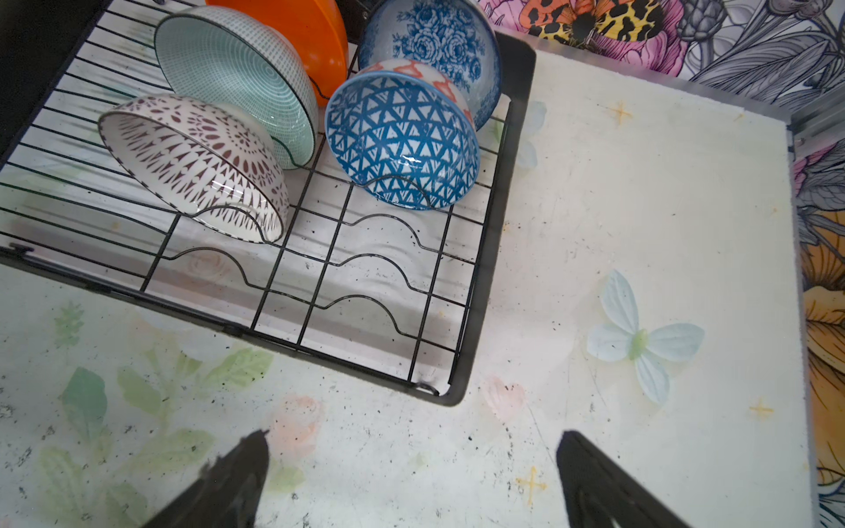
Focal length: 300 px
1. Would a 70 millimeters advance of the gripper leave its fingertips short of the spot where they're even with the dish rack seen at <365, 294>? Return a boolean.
true
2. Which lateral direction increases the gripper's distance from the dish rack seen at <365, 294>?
right
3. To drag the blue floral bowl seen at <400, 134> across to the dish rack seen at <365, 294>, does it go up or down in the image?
down
